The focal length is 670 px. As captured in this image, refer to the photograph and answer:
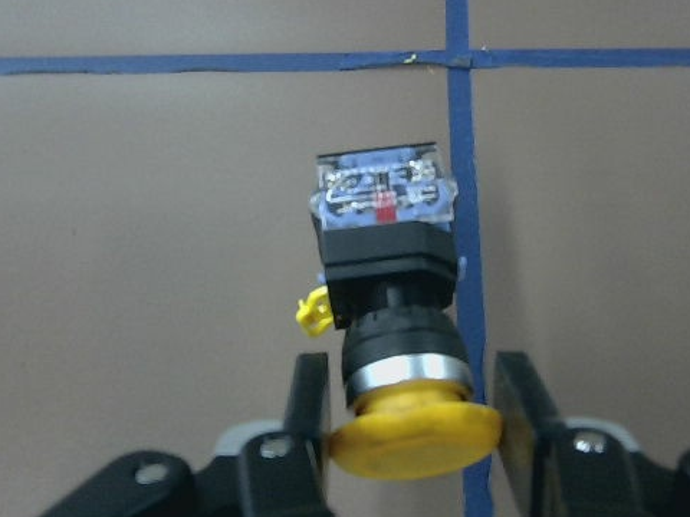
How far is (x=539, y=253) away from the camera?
0.24m

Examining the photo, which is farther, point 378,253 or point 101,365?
point 101,365

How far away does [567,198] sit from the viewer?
250 mm

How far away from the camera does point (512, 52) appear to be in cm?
27.7

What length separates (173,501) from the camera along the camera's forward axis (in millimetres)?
105

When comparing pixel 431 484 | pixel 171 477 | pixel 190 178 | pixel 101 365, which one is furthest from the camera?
pixel 190 178

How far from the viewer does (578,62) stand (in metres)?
0.27

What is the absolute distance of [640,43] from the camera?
0.28 meters

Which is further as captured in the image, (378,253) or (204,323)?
(204,323)

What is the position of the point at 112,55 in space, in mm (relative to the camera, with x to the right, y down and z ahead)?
(-100, -87, 289)

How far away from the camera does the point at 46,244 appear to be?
0.26 metres

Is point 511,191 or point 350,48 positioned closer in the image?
point 511,191

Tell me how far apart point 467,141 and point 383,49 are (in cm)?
5.7

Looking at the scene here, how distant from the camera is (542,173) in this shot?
0.26 m

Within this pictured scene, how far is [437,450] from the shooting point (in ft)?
0.45

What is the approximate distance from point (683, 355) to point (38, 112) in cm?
26.4

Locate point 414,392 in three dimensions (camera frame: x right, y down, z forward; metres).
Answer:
(0.014, 0.028, 0.139)

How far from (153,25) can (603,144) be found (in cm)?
19.7

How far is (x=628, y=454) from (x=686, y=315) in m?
0.14

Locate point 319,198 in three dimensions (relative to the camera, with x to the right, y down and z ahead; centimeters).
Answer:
(-0.6, -1.5, 16.6)

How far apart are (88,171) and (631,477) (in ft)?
0.75

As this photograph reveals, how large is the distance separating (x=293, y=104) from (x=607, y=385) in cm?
16.0

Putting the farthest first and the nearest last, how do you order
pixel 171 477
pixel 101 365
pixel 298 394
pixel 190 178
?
pixel 190 178 > pixel 101 365 > pixel 298 394 > pixel 171 477
